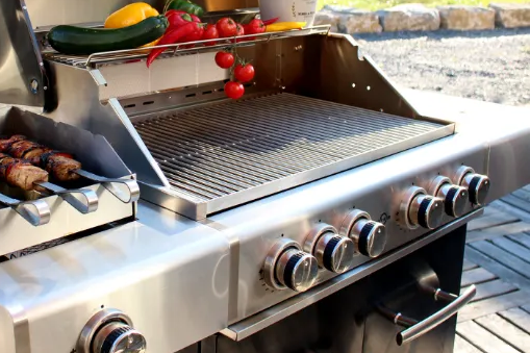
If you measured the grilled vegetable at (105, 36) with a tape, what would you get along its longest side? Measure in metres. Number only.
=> 0.22
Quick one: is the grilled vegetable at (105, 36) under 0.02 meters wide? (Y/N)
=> N.
